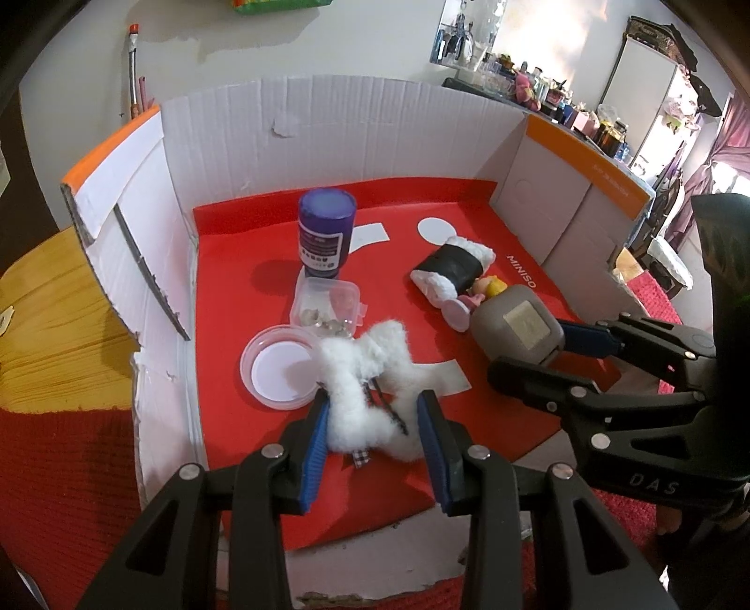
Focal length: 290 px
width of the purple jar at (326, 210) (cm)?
roughly 2.4 cm
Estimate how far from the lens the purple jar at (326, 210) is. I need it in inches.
It's 4.7 in away.
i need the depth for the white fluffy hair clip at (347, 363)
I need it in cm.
Roughly 11.5 cm.
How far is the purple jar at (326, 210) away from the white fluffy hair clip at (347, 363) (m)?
Straight line: 0.067 m.
